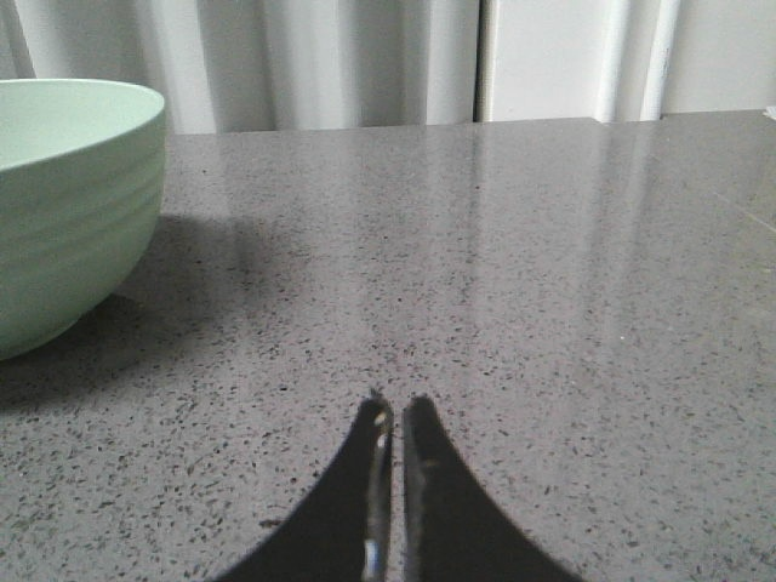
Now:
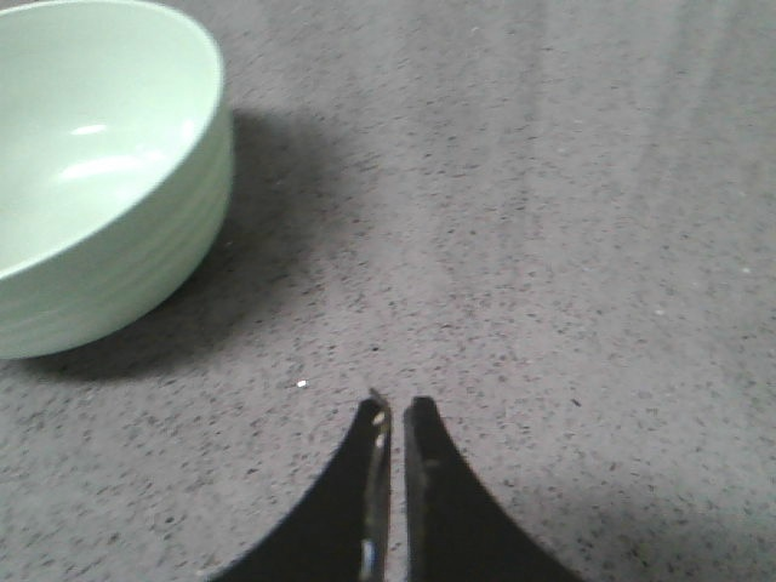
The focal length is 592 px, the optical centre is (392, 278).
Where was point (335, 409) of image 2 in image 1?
[225, 442]
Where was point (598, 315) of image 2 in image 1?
[525, 361]
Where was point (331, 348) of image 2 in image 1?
[233, 389]
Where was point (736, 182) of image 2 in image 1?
[652, 269]
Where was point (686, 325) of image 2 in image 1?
[617, 369]
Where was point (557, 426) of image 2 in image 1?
[482, 453]
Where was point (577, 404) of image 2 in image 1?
[505, 434]
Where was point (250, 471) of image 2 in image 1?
[105, 501]
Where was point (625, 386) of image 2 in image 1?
[556, 418]
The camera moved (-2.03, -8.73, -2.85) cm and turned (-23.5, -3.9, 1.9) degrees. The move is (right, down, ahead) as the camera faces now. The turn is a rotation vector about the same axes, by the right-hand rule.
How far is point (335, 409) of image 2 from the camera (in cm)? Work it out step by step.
Match in image 1: (225, 442)
Lens distortion: small
With the camera's turn undone = (225, 442) rotated by (23.5, 3.9, -1.9) degrees = (274, 199)
Shift in y = 199 − 409 = -210 px
Pixels from centre = 199 − 278 = -79 px
Depth = (focal length × move down − pixels from centre × move ahead) ÷ shift = (592 × (-8.73) − (-79) × (-2.85)) ÷ (-210) = (-5168.16 − 225.15) ÷ (-210) = -5393.31 ÷ (-210) = 25.7 cm
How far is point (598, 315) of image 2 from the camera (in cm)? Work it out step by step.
Match in image 1: (525, 361)
Lens distortion: small
With the camera's turn undone = (525, 361) rotated by (23.5, 3.9, -1.9) degrees = (572, 107)
Shift in y = 107 − 315 = -208 px
Pixels from centre = 107 − 278 = -171 px
Depth = (focal length × move down − pixels from centre × move ahead) ÷ shift = (592 × (-8.73) − (-171) × (-2.85)) ÷ (-208) = (-5168.16 − 487.35) ÷ (-208) = -5655.51 ÷ (-208) = 27.2 cm
